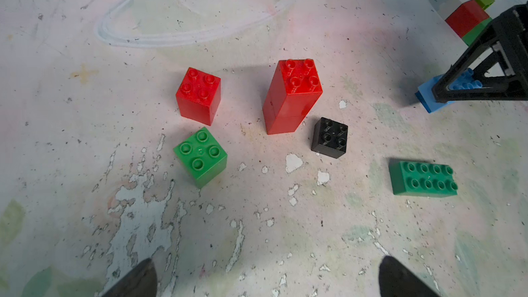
Which of the red cube near 199,91 or the black cube near 329,133 would come nearer the other if slid rightward in the camera's view?
the red cube
Would at least one of these be false in the camera view: 'the red cube near 199,91 is right of the gripper', 'the gripper is left of the red cube near 199,91'?
yes
Suppose the black cube near 329,133 is slid to the right in the camera's view while the gripper stays still. Relative to the gripper, is the black cube near 329,133 moving away from it or toward it?
away from it
Cropping away the lower part of the picture bit by bit, which of the small green brick near 201,154 or the red cube near 199,91 is the last to remain?
the red cube
